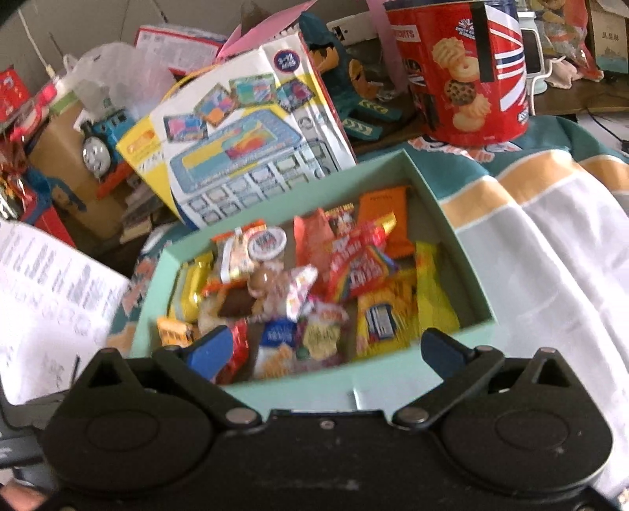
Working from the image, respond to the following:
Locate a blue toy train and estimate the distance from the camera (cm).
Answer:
[104,134], 46.0 cm

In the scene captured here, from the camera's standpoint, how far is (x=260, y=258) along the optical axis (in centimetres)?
33.3

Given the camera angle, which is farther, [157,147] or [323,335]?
[157,147]

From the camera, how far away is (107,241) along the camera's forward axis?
2.227ft

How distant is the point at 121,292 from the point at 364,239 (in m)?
0.54

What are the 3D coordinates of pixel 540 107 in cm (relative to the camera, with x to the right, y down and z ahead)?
(36.9, -26.0, 35.1)

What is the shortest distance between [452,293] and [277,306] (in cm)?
16.4

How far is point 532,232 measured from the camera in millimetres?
241

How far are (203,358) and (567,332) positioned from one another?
260mm

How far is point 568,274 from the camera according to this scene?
20.3 centimetres

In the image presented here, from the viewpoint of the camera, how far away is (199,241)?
39.6cm

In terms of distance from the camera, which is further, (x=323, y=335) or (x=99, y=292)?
(x=99, y=292)

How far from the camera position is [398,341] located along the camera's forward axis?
0.22 m

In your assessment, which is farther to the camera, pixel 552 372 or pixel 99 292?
pixel 99 292

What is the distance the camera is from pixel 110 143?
471 millimetres

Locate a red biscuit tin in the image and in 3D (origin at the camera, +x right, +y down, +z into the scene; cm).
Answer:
(464,75), at (16.7, -22.1, 27.2)

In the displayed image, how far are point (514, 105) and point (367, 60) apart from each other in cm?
50.0

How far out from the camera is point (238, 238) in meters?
0.36

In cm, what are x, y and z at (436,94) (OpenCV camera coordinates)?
(14.4, -21.5, 32.0)
